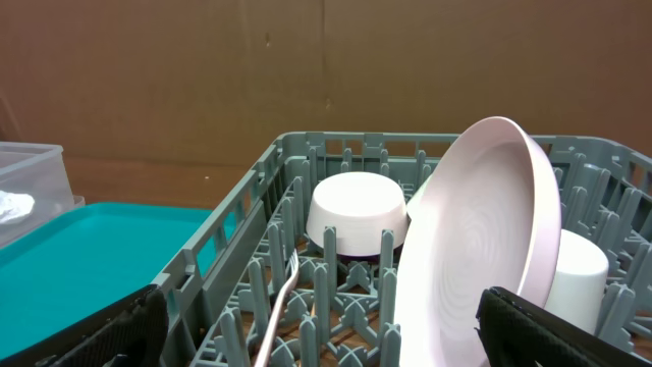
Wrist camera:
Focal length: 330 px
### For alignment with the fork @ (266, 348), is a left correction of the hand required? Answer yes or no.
yes

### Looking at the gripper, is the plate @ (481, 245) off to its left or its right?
The answer is right.

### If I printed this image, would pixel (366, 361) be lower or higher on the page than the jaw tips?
In the image, pixel (366, 361) appears lower than the jaw tips.

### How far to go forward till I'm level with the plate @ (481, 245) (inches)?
It's 5.0 inches.

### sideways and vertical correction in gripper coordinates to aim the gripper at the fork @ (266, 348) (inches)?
It's 1.7 inches left and 5.8 inches down in the gripper's frame.

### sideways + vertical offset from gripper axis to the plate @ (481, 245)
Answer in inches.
Go 4.5 inches right and 2.8 inches down.

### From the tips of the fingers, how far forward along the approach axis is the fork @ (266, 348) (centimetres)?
Around 10.2 centimetres forward.

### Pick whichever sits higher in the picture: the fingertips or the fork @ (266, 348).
In the picture, the fingertips appear higher than the fork @ (266, 348).

